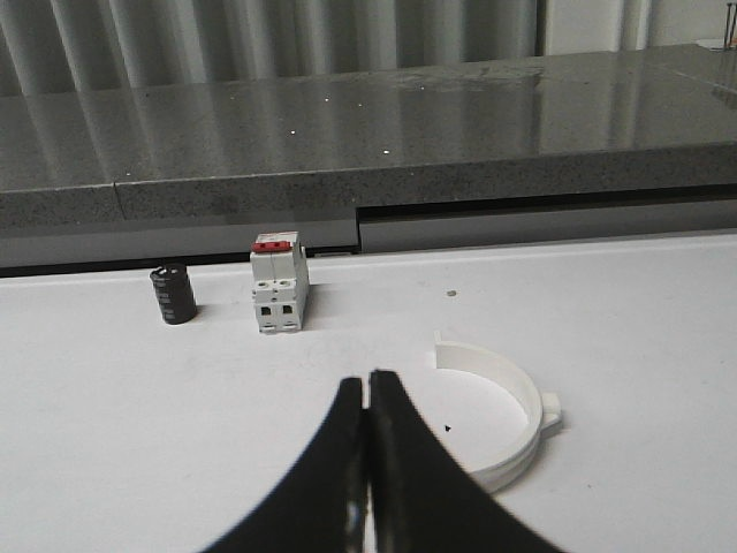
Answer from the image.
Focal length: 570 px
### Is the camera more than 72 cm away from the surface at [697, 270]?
No

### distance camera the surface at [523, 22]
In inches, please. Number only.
42.2

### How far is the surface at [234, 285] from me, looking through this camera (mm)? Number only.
554

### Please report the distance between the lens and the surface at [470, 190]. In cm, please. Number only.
55.2

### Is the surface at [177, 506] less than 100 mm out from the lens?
No

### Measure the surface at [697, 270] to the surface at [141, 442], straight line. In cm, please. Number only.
47.8

